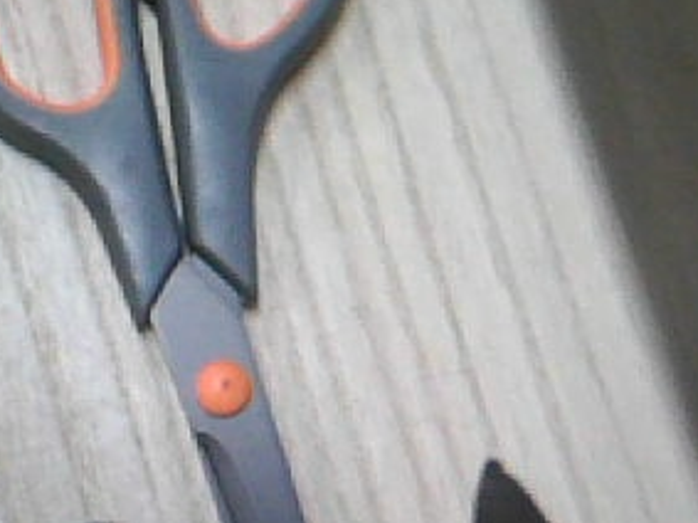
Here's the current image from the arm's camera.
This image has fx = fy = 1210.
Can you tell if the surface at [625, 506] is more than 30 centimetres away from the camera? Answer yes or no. No
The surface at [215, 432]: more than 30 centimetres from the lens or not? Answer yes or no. No
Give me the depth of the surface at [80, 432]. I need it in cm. In this image, the depth of the surface at [80, 432] is roughly 20.7 centimetres.
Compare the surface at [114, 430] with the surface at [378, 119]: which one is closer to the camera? In this photo, of the surface at [114, 430] and the surface at [378, 119], the one closer to the camera is the surface at [114, 430].
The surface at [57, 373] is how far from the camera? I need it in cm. By my estimate, the surface at [57, 373] is 20.8 centimetres from the camera.
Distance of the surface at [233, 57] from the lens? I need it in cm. From the viewpoint of this photo, the surface at [233, 57] is 22.5 centimetres away.
